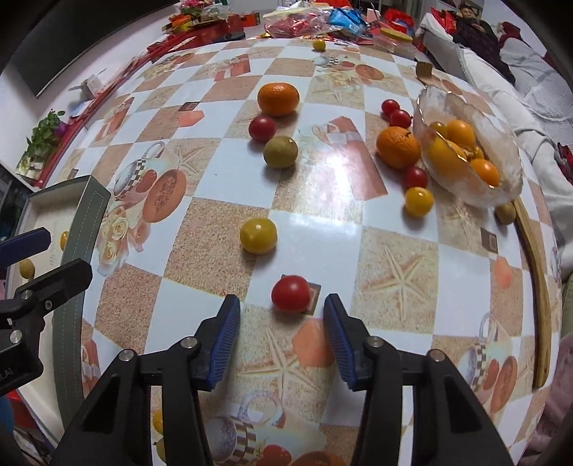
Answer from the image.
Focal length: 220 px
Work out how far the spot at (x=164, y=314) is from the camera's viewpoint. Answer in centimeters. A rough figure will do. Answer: 13 cm
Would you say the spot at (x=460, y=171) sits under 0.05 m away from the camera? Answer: no
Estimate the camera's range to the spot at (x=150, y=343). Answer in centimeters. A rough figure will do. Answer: 12 cm
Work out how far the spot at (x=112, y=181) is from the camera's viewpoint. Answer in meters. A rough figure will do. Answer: 0.18 m
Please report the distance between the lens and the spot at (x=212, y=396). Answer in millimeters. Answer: 110 mm
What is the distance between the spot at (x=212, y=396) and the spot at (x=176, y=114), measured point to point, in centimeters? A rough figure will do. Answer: 28 cm
